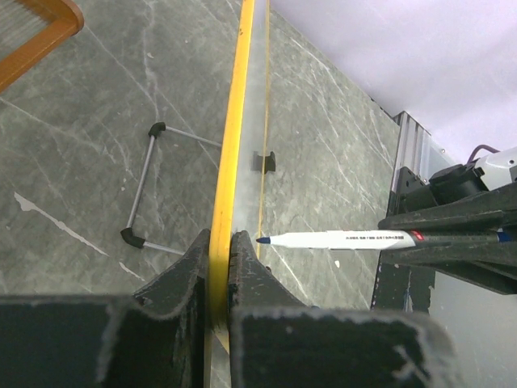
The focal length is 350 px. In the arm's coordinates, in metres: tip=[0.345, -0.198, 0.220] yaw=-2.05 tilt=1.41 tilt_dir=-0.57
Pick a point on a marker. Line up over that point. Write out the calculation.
Marker: at (350, 240)
Going straight down, the gripper lands at: (224, 237)
Error right in the image: about 0.064 m
Error up in the image: about 0.009 m
Image right, in the arm's axes = (cos(yaw), sin(yaw)) = (cos(-2.05), sin(-2.05)) = (-0.461, -0.887)
Image up, in the arm's axes = (-sin(yaw), cos(yaw)) = (0.887, -0.461)
Move = error right * image right + error up * image up = 0.064 * (-0.461, -0.887) + 0.009 * (0.887, -0.461) = (-0.022, -0.061) m
Goal = tip + move = (0.345, -0.198) + (-0.022, -0.061) = (0.323, -0.259) m
Length of the move = sqrt((-0.022)^2 + (-0.061)^2) = 0.065 m
Lined up before the move (within 0.02 m)? 0.065 >= 0.02, so no
